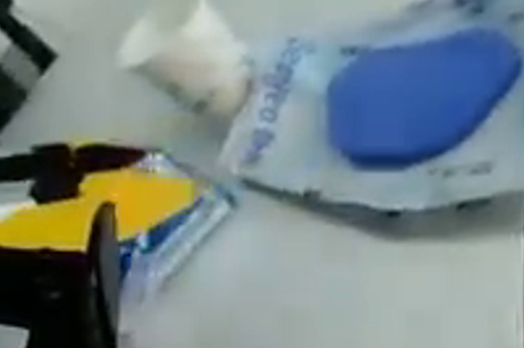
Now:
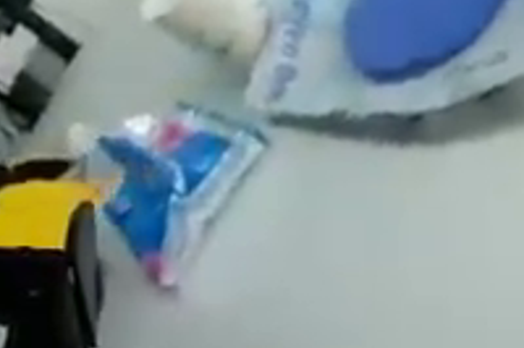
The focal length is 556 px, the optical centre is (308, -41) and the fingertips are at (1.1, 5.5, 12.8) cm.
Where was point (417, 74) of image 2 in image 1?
[399, 166]
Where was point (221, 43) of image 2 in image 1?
[198, 98]
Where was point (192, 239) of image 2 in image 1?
[149, 293]
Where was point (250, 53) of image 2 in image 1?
[228, 111]
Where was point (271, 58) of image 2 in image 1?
[249, 120]
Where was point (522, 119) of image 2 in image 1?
[506, 229]
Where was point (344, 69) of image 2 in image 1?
[323, 146]
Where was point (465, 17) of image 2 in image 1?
[453, 114]
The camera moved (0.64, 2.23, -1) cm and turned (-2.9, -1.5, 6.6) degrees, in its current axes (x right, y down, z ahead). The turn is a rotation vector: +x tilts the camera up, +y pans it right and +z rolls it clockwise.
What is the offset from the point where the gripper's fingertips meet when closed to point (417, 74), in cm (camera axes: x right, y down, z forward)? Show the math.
In image 1: (399, 166)
Lens distortion: too large to triangulate
Depth ≈ 23.9 cm
Right of the camera ≈ 4.9 cm
Down from the camera ≈ 5.1 cm
From the fingertips = (right, down, depth) - fingertips = (4.9, 5.1, 23.9) - (1.1, 5.5, 12.8) = (3.8, -0.4, 11.1) cm
Is that point where the fingertips would close? no
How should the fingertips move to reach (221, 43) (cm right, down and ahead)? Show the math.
In image 1: (198, 98)
Lens distortion: too large to triangulate
Depth ≈ 33.2 cm
Right of the camera = (x - centre x) × depth / focal length = (221 - 308) × 33.2 / 556 = -5.2 cm
Down from the camera = (y - centre y) × depth / focal length = (43 - (-41)) × 33.2 / 556 = 5.0 cm
From the fingertips = (right, down, depth) - fingertips = (-5.2, 5.0, 33.2) - (1.1, 5.5, 12.8) = (-6.3, -0.5, 20.4) cm
Is that point where the fingertips would close? no
